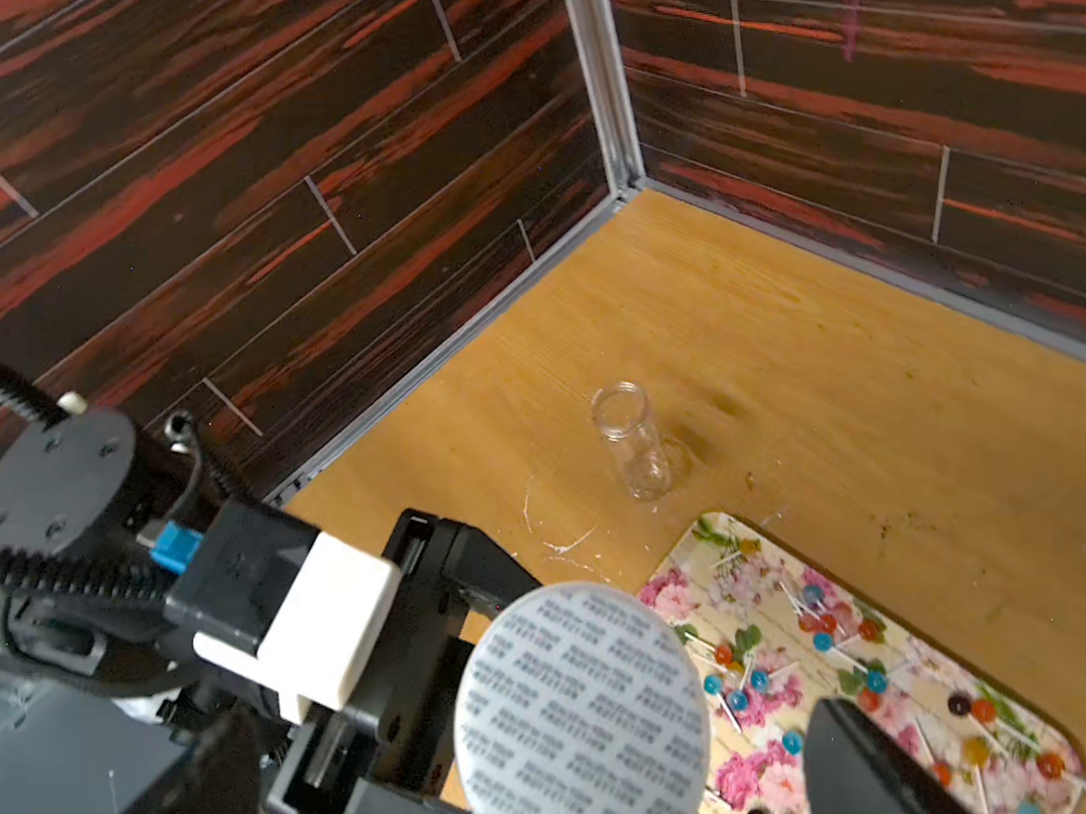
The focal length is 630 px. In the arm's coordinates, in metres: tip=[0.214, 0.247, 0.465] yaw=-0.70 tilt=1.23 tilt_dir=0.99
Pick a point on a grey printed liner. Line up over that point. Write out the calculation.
Grey printed liner: pixel (582, 736)
Spot straight below the gripper: (576, 790)
Gap right in the image ≈ 0.002 m
Gap up in the image ≈ 0.008 m
Image right, in the arm's axes = (cos(yaw), sin(yaw)) = (cos(-0.70), sin(-0.70)) = (0.765, -0.644)
Image up, in the arm's axes = (-sin(yaw), cos(yaw)) = (0.644, 0.765)
Move = gap right × image right + gap up × image up = 0.002 × (0.765, -0.644) + 0.008 × (0.644, 0.765) = (0.007, 0.005) m
Goal = tip + move = (0.214, 0.247) + (0.007, 0.005) = (0.221, 0.252) m
Length of the move = √(0.007² + 0.005²) = 0.009 m
Lined up before moving (within 0.02 m)? 0.009 < 0.02, so yes
